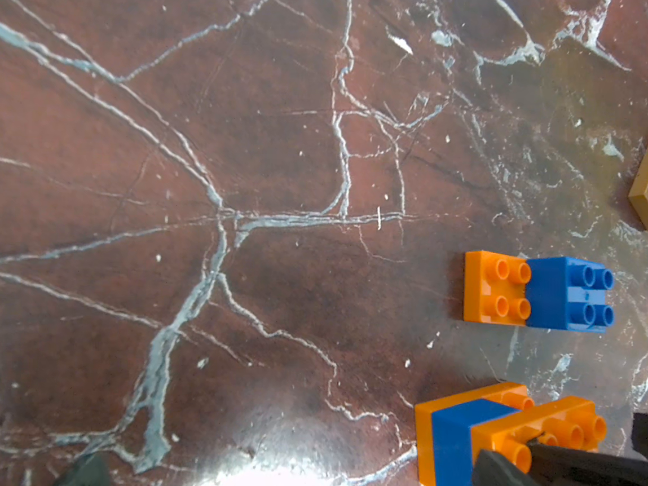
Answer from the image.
(1) Find the distance between the surface at (282, 468) and the camera.
[1] 13.5 cm
[2] 7.9 cm
Solution: [1]
(2) Is the surface at (636, 390) further away from the camera than the surface at (179, 163)?
[1] No
[2] Yes
Solution: [2]
(3) depth check: the surface at (382, 245) beyond the surface at (236, 314)?
[1] No
[2] Yes
Solution: [2]
(4) how far apart the surface at (382, 245) and the surface at (282, 468)
[1] 9.2 cm
[2] 4.1 cm
[3] 6.2 cm
[4] 2.8 cm
Solution: [1]
(5) Estimate the distance from the camera to the surface at (347, 219).
[1] 15.9 cm
[2] 9.9 cm
Solution: [1]
(6) what is distance of the surface at (389, 57) to the camera
[1] 30.2 cm
[2] 10.7 cm
[3] 18.0 cm
[4] 50.9 cm
Solution: [3]
